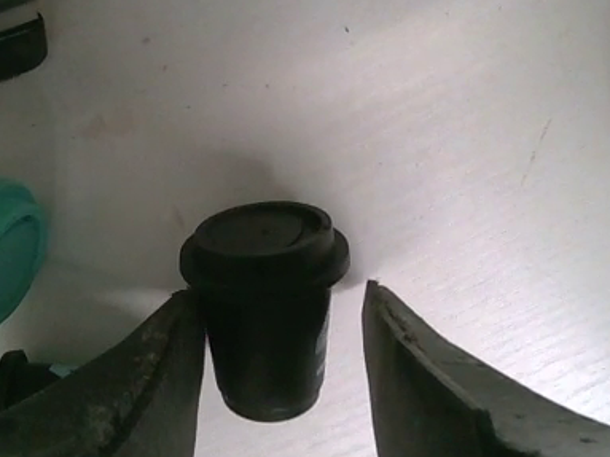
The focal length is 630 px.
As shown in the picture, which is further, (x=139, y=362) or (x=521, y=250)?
(x=521, y=250)

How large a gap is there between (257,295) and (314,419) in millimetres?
57

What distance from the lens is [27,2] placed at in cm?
11.6

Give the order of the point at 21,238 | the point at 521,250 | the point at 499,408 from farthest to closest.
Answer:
the point at 521,250 > the point at 21,238 > the point at 499,408

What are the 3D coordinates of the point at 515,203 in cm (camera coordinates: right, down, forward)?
(4.9, -0.6, 15.1)

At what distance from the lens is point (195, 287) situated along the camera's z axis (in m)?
0.125

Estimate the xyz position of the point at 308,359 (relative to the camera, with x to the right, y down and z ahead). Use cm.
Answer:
(0.0, 2.8, 13.4)

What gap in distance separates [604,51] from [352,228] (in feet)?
0.224

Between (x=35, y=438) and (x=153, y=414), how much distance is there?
0.065ft

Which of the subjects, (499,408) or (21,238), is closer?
(499,408)

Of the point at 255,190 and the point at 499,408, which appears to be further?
the point at 255,190

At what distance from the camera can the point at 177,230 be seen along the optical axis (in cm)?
14.7

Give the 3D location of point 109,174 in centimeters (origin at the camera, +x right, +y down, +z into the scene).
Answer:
(-4.6, -1.3, 14.2)

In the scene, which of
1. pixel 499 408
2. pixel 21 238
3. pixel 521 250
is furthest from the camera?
pixel 521 250

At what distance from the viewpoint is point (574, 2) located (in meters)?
0.140

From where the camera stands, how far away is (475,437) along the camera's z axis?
7.0 centimetres

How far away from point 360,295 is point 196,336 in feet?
0.154

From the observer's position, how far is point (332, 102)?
142 millimetres

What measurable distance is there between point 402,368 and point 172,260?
6.8 cm

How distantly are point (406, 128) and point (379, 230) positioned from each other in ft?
0.081

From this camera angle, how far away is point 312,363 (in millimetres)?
136

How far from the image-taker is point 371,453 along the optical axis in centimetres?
16.8

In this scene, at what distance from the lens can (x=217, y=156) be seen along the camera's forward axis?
143 millimetres
